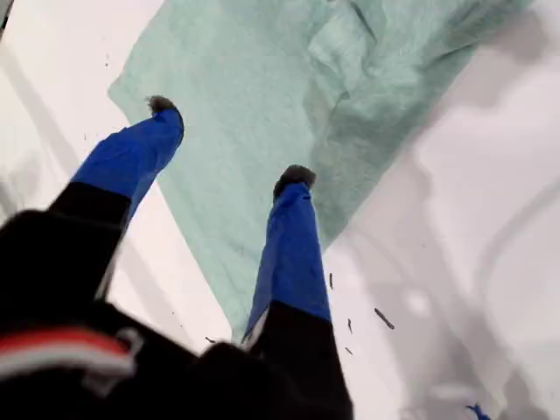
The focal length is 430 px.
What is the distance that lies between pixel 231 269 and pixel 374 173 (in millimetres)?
154

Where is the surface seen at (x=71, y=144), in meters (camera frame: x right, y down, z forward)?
(-0.227, -0.071, 0.473)

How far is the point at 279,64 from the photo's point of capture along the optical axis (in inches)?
10.81

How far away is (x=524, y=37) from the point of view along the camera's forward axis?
190mm

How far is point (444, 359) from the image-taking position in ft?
0.816

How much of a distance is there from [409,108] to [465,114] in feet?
0.088

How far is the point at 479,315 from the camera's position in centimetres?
23.1

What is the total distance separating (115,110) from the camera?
1.352 feet

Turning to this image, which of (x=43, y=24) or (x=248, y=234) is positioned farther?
(x=43, y=24)

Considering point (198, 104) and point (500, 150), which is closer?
point (500, 150)

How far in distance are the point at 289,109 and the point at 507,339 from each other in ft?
0.595

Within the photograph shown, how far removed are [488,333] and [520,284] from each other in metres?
0.033

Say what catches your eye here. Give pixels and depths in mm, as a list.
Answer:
- tshirt [245,96]: 300 mm

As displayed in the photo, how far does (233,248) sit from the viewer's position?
0.343m

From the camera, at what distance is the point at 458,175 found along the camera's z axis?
221mm

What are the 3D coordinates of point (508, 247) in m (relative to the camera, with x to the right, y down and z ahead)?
(0.114, 0.019, 0.214)

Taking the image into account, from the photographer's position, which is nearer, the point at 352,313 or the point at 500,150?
the point at 500,150

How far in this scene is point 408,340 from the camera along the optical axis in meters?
0.260
